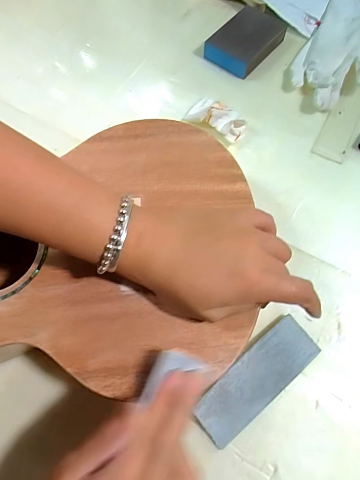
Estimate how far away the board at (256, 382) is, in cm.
28.1
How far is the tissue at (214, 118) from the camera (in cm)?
38.2
